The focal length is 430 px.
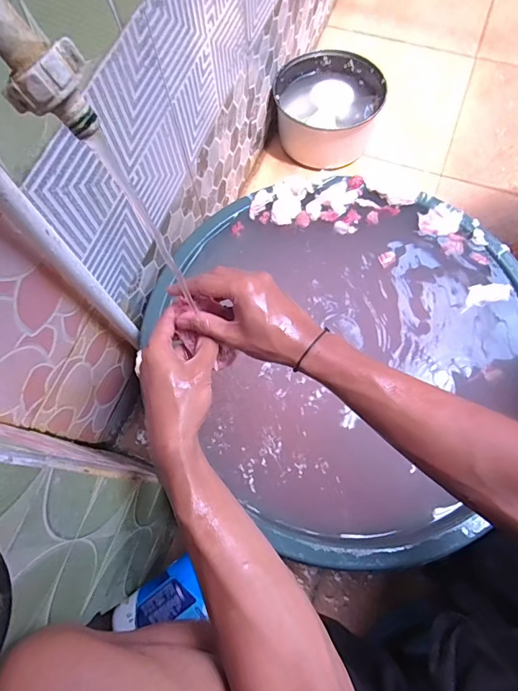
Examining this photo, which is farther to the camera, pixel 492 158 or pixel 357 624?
pixel 492 158

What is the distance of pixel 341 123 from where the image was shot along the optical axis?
0.920 meters

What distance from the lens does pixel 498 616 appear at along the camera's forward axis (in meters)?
0.409

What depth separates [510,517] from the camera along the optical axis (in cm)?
33.1

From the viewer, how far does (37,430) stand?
0.526 metres

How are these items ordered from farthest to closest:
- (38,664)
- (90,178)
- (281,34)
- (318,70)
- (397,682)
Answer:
(318,70) > (281,34) > (90,178) > (397,682) > (38,664)

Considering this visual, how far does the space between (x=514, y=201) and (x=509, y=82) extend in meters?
0.347

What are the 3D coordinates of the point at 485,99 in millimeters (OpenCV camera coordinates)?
(515, -559, 990)

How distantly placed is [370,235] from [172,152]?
30.7cm

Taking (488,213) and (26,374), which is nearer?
(26,374)

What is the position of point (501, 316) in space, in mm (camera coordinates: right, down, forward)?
(332, -40, 594)

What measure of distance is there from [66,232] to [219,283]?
0.602 feet

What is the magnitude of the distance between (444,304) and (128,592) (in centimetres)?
58.2

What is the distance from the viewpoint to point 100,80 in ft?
1.403

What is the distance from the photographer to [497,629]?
39.7 centimetres

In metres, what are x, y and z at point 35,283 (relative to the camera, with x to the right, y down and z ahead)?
(-0.225, -0.063, 0.438)

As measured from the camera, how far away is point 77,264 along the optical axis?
444 mm

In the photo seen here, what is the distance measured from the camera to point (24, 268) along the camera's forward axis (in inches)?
16.39

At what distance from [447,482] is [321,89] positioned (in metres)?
0.883

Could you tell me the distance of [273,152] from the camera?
978 millimetres

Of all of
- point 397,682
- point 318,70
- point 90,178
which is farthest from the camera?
point 318,70

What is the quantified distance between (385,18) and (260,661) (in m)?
1.407
